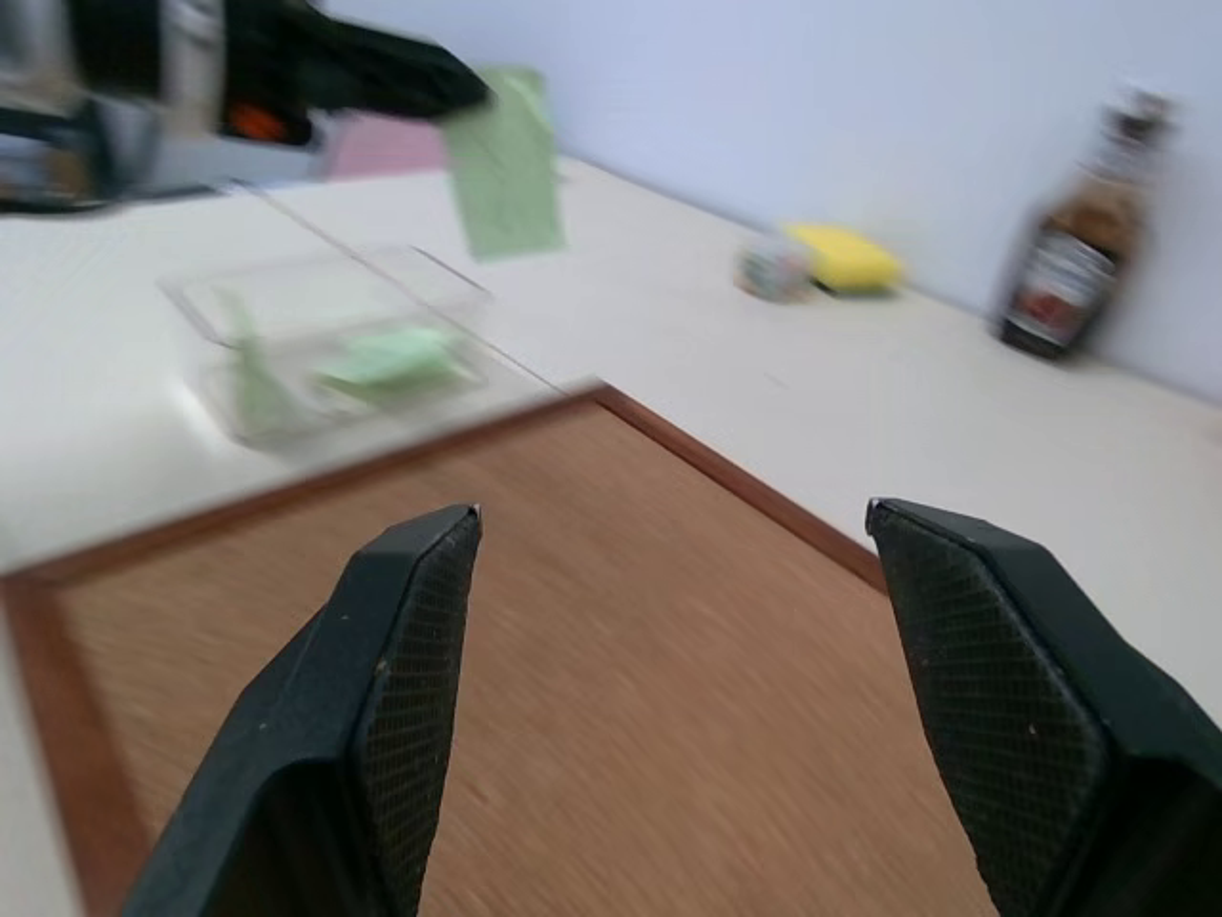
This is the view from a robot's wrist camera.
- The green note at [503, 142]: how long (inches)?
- Around 3.0 inches
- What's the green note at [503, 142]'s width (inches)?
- Around 1.8 inches
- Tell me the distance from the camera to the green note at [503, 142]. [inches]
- Around 12.2 inches
